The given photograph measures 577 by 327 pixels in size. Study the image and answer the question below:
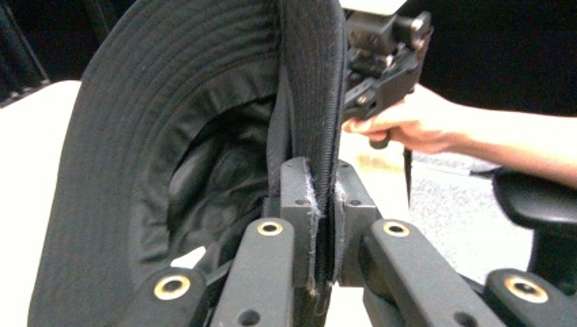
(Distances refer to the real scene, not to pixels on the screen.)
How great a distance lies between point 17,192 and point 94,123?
0.805ft

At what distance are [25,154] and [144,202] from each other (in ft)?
0.98

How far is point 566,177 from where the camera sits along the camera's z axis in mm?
298

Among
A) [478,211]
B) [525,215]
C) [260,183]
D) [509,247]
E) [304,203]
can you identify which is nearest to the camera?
[304,203]

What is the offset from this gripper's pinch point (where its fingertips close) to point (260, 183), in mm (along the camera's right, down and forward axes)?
(-32, 8, 123)

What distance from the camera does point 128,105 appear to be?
176 mm

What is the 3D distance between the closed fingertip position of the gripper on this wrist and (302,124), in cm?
3.2

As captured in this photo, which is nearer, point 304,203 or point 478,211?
point 304,203

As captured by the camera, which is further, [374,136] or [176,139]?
[374,136]

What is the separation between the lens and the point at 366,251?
0.244ft

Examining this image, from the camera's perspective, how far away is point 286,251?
63mm

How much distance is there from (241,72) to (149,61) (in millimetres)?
56

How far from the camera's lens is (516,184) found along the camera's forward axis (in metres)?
0.31

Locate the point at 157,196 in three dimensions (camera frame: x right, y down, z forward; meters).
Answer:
(-0.090, 0.023, 0.202)

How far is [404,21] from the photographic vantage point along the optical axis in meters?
0.22

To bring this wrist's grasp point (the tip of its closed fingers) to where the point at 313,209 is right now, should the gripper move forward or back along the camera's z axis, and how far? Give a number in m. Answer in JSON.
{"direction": "back", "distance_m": 0.033}

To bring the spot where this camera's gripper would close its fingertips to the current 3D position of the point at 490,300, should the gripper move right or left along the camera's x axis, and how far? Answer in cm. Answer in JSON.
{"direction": "right", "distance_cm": 2.8}

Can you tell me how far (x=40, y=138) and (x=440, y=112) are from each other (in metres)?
0.50

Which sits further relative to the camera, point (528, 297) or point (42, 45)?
point (42, 45)

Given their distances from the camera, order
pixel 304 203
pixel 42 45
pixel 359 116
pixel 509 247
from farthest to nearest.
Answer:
1. pixel 42 45
2. pixel 509 247
3. pixel 359 116
4. pixel 304 203

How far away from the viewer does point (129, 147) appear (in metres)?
0.18

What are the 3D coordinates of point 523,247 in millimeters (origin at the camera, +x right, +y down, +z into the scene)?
(820, 292, 1025)

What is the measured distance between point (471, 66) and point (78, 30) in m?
1.64

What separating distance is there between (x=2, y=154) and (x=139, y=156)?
324mm

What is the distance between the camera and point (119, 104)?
173 mm

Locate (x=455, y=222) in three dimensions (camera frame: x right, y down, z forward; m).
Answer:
(0.626, 0.222, 1.105)

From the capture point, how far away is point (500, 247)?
102.3 centimetres
